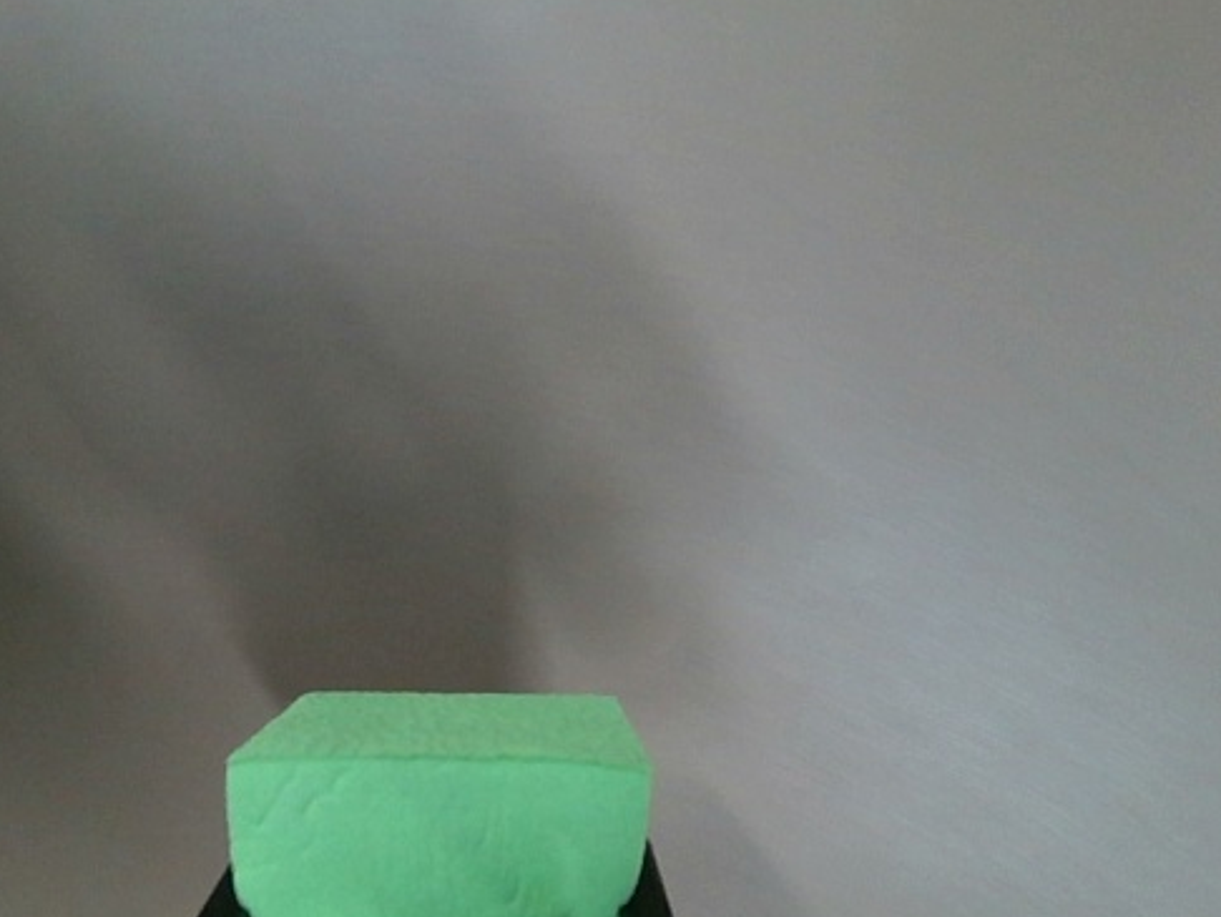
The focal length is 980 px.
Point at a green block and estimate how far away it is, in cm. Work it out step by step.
Location: (440, 847)
Edge pixels: (249, 909), (616, 909)
Span in pixels = 616 - 249 = 367 px
True span: about 5.0 cm
Depth = focal length * true span / span in pixels = 980 * 5.0 / 367 = 13.4 cm
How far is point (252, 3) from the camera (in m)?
0.250
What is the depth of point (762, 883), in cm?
25.3
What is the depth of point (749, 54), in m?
0.234
